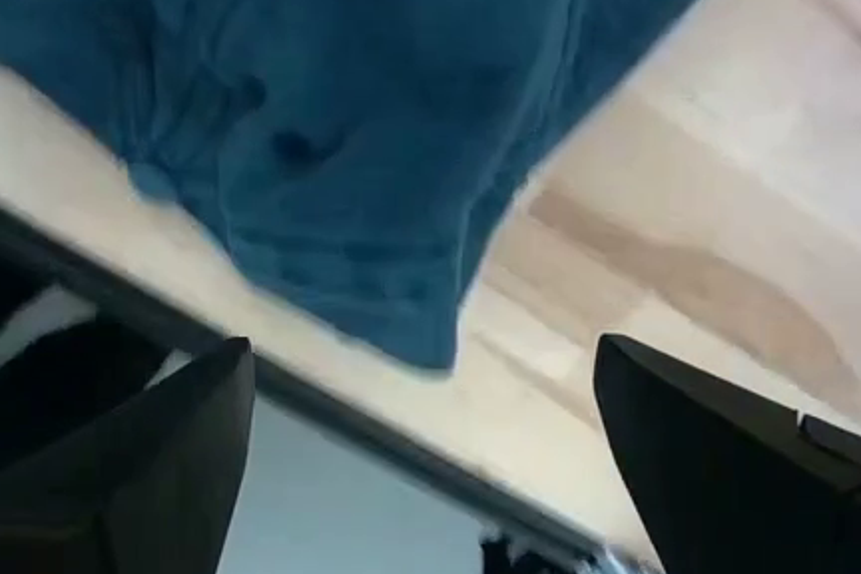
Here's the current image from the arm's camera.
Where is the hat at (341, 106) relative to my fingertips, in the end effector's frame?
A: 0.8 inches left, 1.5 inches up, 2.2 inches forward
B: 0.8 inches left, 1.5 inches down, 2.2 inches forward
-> A
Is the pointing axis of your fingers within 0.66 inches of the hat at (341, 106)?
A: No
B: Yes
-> A
